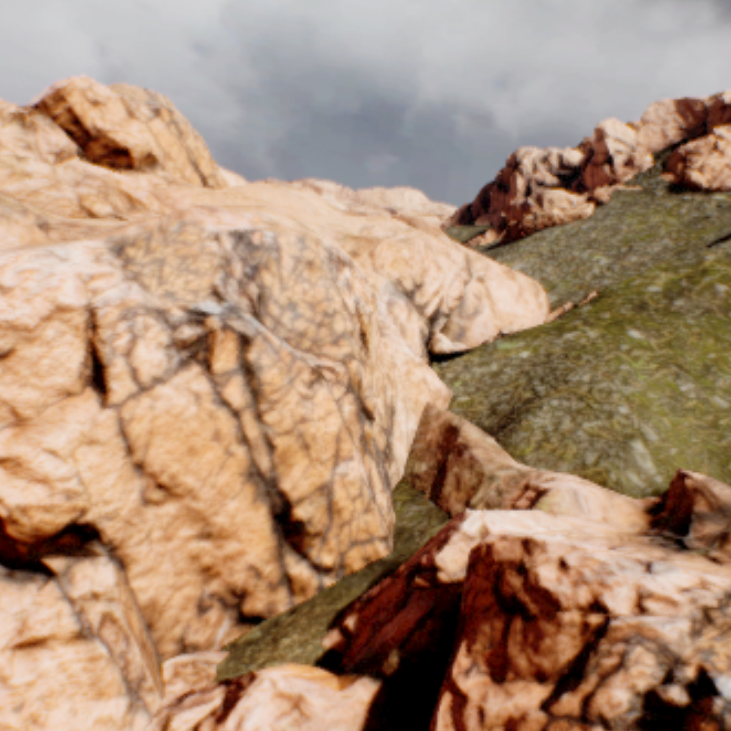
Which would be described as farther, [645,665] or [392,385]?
[392,385]

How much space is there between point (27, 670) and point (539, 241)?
68749mm

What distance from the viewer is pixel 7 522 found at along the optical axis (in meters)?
21.6

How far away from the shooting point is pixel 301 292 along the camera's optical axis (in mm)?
29539

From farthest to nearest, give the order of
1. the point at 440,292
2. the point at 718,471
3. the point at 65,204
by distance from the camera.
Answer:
the point at 440,292 → the point at 65,204 → the point at 718,471

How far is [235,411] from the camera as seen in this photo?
2576cm

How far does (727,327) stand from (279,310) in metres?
31.4

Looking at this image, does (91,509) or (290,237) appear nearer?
(91,509)

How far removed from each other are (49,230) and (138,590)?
16405 mm

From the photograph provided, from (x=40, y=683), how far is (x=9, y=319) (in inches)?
423

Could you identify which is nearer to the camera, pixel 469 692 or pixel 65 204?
pixel 469 692

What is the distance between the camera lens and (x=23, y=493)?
21526 millimetres

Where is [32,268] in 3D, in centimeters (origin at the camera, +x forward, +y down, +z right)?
(2354, -306, -1044)

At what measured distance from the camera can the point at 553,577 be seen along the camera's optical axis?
18241 mm

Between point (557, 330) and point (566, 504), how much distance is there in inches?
826

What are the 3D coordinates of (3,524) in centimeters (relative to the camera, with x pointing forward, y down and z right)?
(2162, 468, -1047)

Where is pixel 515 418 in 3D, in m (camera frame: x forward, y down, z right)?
(37.30, 2.87, 8.19)

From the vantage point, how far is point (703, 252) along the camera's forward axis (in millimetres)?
53604

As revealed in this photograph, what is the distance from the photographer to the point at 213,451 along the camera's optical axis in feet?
82.6

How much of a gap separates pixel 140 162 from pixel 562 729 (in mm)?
43274

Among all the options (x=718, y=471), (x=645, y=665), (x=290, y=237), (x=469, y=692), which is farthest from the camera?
(x=718, y=471)

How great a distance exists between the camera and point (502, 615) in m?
18.9

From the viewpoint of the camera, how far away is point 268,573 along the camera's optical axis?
2718 centimetres
